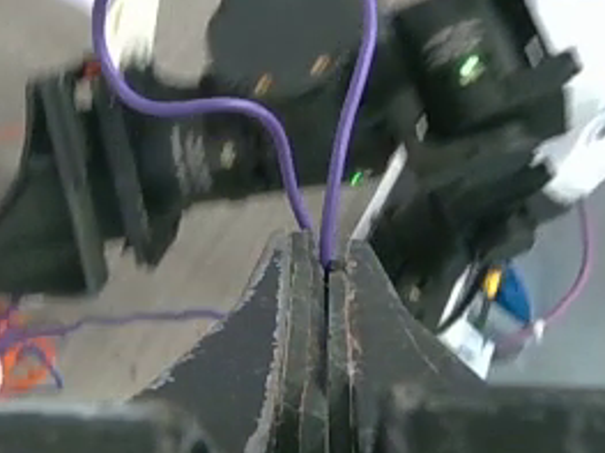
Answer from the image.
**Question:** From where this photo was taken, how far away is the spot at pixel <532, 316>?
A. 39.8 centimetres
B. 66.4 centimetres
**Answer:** B

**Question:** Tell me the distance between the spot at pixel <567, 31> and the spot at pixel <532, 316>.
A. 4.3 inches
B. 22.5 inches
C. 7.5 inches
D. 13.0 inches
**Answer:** D

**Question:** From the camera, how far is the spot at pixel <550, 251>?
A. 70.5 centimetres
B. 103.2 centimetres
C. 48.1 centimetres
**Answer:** A

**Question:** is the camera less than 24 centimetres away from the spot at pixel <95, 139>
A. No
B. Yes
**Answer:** A

